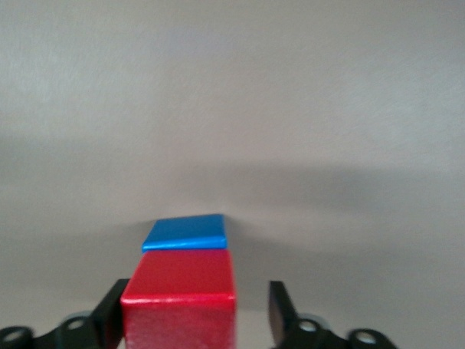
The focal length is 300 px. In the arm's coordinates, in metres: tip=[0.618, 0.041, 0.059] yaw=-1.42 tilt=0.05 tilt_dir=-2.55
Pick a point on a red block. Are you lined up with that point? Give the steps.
Red block: at (178, 307)
Where the gripper would land: (203, 293)
Gap right in the image ≈ -0.009 m
Gap up in the image ≈ 0.015 m, ignoring height (the point only appears below the landing spot because of the viewpoint)
Image right, in the arm's axes = (cos(yaw), sin(yaw)) = (cos(-1.42), sin(-1.42)) = (0.150, -0.989)
Image up, in the arm's axes = (-sin(yaw), cos(yaw)) = (0.989, 0.150)
Move = gap right × image right + gap up × image up = -0.009 × (0.150, -0.989) + 0.015 × (0.989, 0.150) = (0.013, 0.011) m
Goal = tip + move = (0.618, 0.041) + (0.013, 0.011) = (0.631, 0.052) m
Length of the move = √(0.013² + 0.011²) = 0.017 m
Lined up (within 0.02 m)? 0.017 < 0.02, so yes
